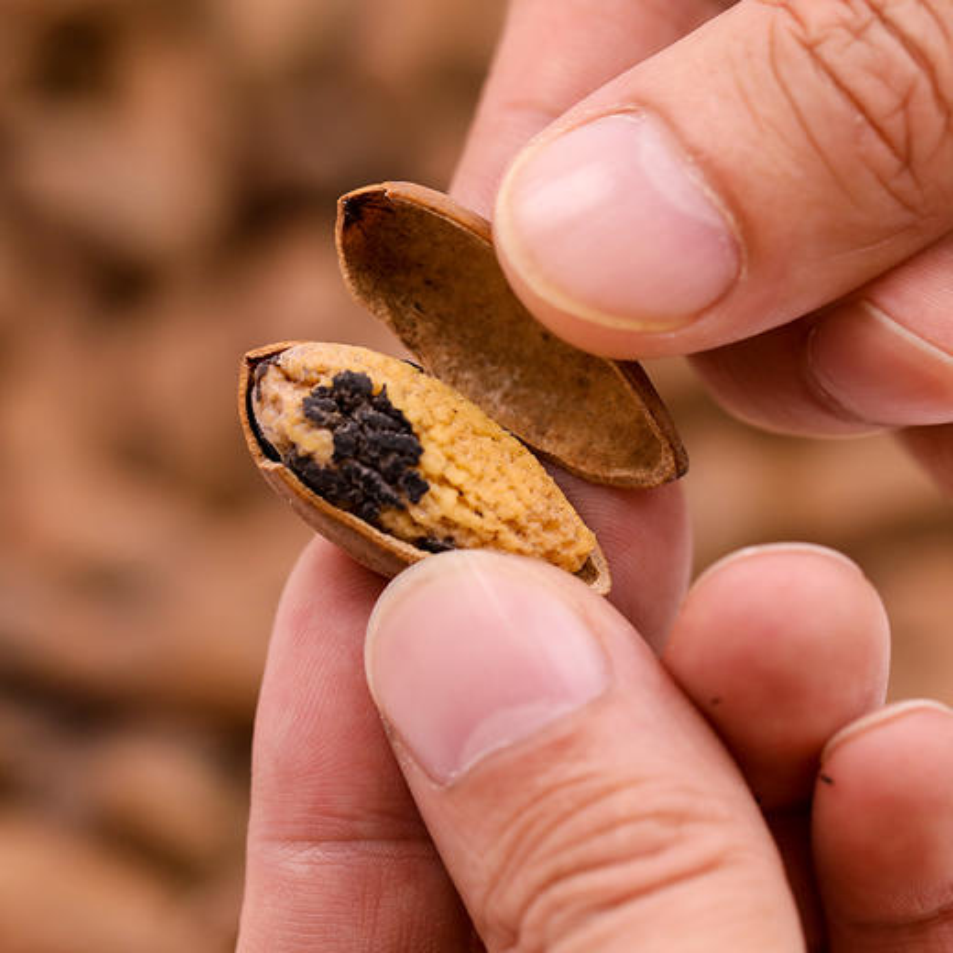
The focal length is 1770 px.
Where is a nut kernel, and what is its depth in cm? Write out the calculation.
Pixel: (409, 455)
Endpoints: (255, 371), (592, 550)
Size in pixels = √((592 − 255)² + (550 − 371)²) = 382 px
Actual size ≈ 2.6 cm
Depth = focal length × actual size / size in pixels = 1770 × 2.6 / 382 = 12.0 cm
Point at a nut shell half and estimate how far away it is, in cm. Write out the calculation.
Pixel: (334, 517)
Endpoints: (242, 429), (605, 591)
Size in pixels = √((605 − 242)² + (591 − 429)²) = 398 px
Actual size ≈ 2.7 cm
Depth = focal length × actual size / size in pixels = 1770 × 2.7 / 398 = 12.0 cm
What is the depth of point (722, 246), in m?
0.11
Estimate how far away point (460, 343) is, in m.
0.13
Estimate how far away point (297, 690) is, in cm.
13.3
